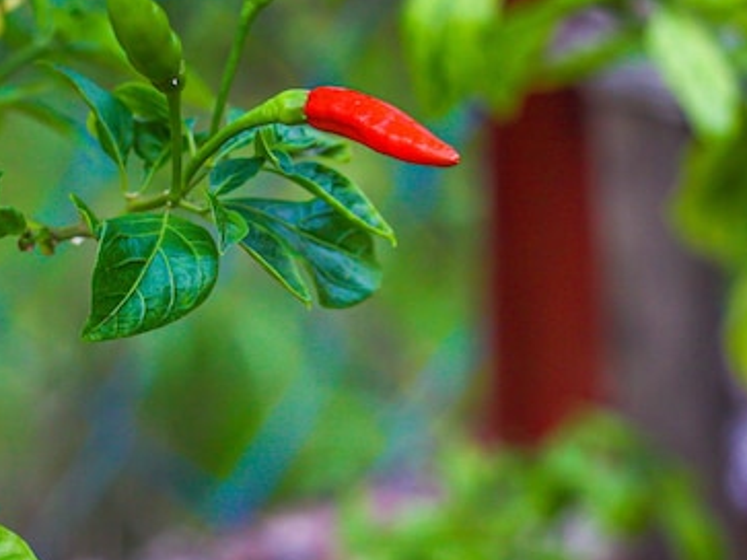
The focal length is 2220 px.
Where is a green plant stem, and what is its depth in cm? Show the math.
Position in the image: (233, 60)
Opposite edges: (212, 132), (252, 3)
Apparent size = sqrt((252 - 212)^2 + (132 - 3)^2) = 135 px
Actual size ≈ 2.3 cm
Distance = focal length * actual size / apparent size = 2220 * 2.3 / 135 = 37.8 cm
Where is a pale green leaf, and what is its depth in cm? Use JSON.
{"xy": [451, 17], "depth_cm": 60.7}
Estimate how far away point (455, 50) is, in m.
0.605
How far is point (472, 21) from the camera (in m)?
0.601
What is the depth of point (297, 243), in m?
0.390
